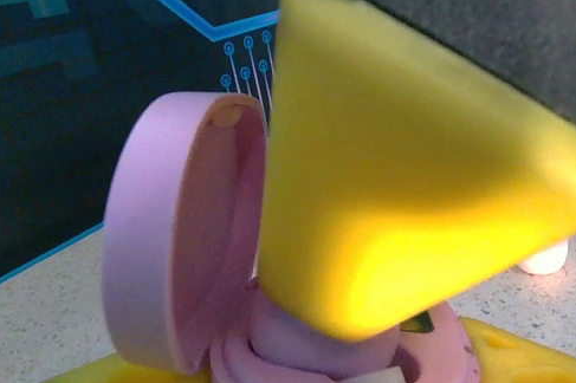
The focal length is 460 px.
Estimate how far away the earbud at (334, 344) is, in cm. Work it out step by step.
Real span ≈ 1.9 cm
Opposite edges: (251, 321), (390, 360)
Span in the image = sqrt((390 - 251)^2 + (360 - 321)^2) = 144 px
Distance = focal length * real span / span in the image = 460 * 1.9 / 144 = 6.1 cm
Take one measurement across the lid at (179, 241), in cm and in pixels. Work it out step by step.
Real span ≈ 3.5 cm
Opposite edges: (166, 369), (195, 93)
Span in the image = sqrt((195 - 166)^2 + (369 - 93)^2) = 278 px
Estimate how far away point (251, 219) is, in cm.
9.6
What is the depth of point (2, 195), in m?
0.43
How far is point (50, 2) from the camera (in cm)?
44.1
